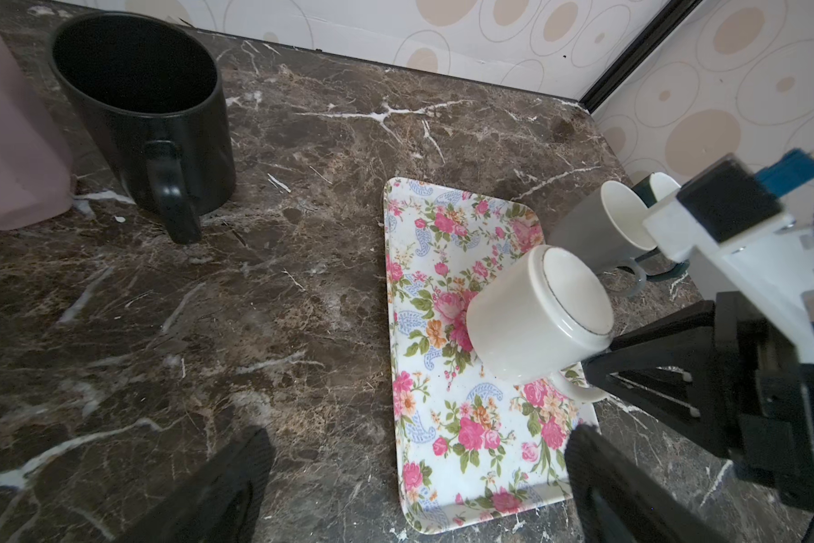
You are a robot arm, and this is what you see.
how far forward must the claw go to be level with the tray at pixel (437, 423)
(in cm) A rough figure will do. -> ~11 centimetres
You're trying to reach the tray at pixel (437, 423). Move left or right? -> Right
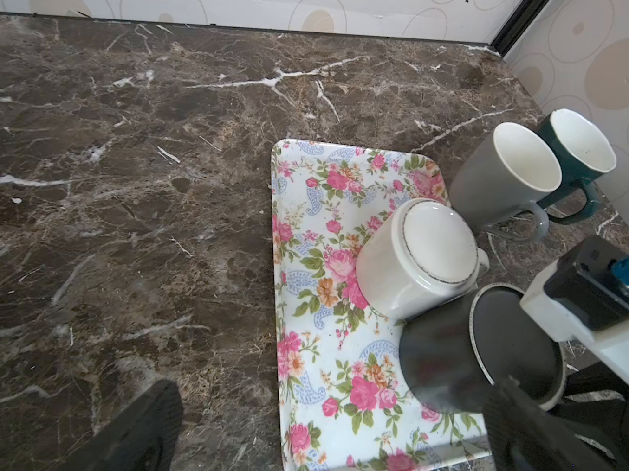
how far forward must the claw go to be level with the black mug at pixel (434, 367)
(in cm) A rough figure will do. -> ~11 centimetres
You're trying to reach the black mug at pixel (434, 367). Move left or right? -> Right
